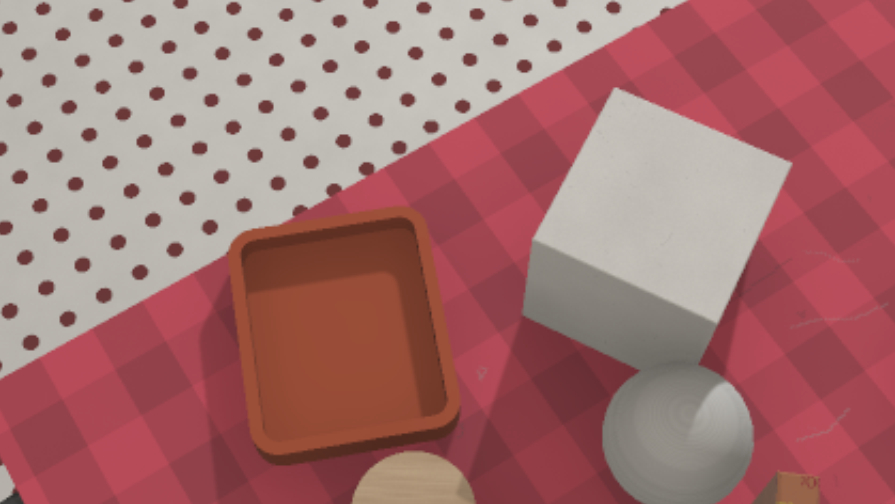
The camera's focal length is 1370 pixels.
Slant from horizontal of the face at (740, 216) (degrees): 0
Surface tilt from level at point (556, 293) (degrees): 90
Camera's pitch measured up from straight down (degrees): 25
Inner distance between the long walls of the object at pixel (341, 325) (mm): 55
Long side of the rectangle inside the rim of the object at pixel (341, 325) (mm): 66
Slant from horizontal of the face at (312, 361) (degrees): 0
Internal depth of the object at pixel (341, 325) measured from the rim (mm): 8
